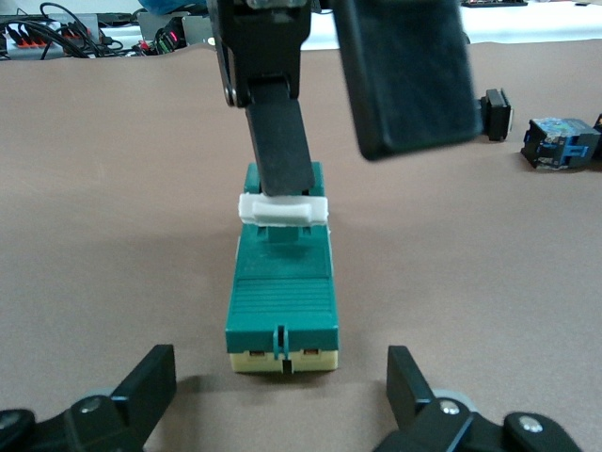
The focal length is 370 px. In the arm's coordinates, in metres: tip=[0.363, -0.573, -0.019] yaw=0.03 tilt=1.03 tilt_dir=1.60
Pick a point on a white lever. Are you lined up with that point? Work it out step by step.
White lever: at (281, 209)
Where the gripper would land if it went straight down: (281, 368)
Offset right in the picture ≈ 0.002 m
Offset up in the picture ≈ 0.036 m
Picture right, in the arm's axes = (cos(yaw), sin(yaw)) = (cos(0.03), sin(0.03)) = (1.000, 0.030)
Picture up, in the arm's axes = (-sin(yaw), cos(yaw)) = (-0.030, 1.000)
Move = offset right · picture right + offset up · picture up = 0.002 · (1.000, 0.030) + 0.036 · (-0.030, 1.000) = (0.001, 0.036) m
Goal = tip + move = (0.363, -0.573) + (0.001, 0.036) = (0.364, -0.537) m
Distance to move = √(0.001² + 0.036²) = 0.036 m
Lined up (within 0.02 m)? 0.036 ≥ 0.02, so no
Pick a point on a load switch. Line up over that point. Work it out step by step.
Load switch: at (281, 291)
Where the gripper would land if it went straight down: (281, 368)
Offset right in the picture ≈ 0.001 m
Offset up in the picture ≈ 0.011 m
Picture right, in the arm's axes = (cos(yaw), sin(yaw)) = (cos(0.03), sin(0.03)) = (1.000, 0.030)
Picture up, in the arm's axes = (-sin(yaw), cos(yaw)) = (-0.030, 1.000)
Move = offset right · picture right + offset up · picture up = 0.001 · (1.000, 0.030) + 0.011 · (-0.030, 1.000) = (0.001, 0.011) m
Goal = tip + move = (0.363, -0.573) + (0.001, 0.011) = (0.364, -0.562) m
Distance to move = √(0.001² + 0.011²) = 0.011 m
Lined up already (within 0.02 m)? 0.011 < 0.02, so yes
